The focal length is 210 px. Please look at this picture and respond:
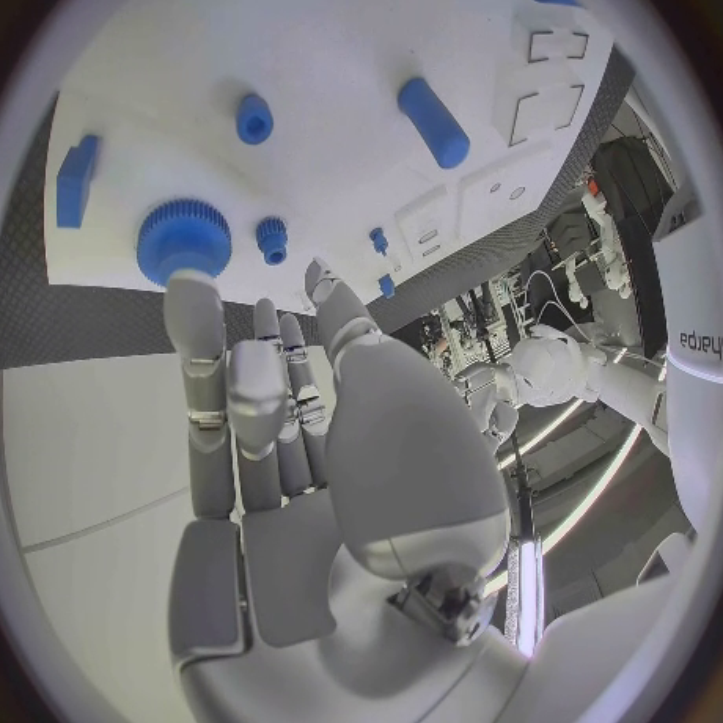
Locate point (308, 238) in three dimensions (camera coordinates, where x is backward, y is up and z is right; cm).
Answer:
(-16.3, 8.3, -4.3)

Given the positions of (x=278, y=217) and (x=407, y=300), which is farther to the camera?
(x=407, y=300)

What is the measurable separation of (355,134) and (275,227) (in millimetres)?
71

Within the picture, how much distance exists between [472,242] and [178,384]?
3.223 ft

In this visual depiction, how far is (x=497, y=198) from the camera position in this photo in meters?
0.19

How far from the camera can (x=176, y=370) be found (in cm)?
64.8

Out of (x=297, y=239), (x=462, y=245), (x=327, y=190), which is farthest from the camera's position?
(x=462, y=245)

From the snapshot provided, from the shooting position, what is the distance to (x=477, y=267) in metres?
0.45

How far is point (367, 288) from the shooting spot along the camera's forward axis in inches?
12.36

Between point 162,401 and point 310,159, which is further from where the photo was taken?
point 162,401

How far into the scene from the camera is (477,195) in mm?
177

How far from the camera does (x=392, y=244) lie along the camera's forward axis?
0.23 m

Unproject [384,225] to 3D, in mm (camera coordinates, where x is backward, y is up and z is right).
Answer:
(-189, 105, 23)

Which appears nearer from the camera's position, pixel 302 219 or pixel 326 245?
pixel 302 219

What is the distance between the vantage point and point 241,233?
0.12 metres

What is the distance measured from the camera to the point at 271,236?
0.413 ft

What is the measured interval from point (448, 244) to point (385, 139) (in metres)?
0.20

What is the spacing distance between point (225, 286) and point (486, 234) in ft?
1.18

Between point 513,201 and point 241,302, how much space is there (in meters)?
0.34

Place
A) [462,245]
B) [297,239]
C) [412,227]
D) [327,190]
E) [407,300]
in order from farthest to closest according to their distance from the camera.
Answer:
[407,300] > [462,245] > [412,227] > [297,239] > [327,190]

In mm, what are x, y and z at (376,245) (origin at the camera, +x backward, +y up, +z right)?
(-192, 89, 15)

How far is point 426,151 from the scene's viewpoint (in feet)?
0.39

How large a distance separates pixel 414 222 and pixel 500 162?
0.325 ft
